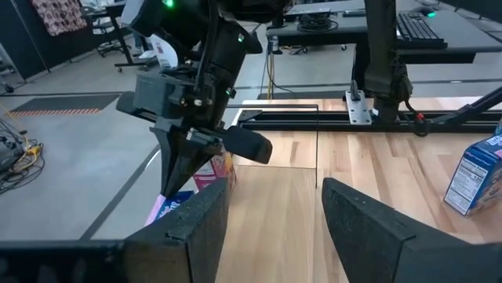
[request] Would the hand remain short of the box @ (474, 192) following a 40 cm forward move along its axis?
[reply] No
[request] Calculate the end-effector-frame translation, excluding approach, that aligns the gripper with the box @ (474, 192). Answer in centimeters.
[reply] 32.2 cm right and 14.1 cm down, then it's aligned.
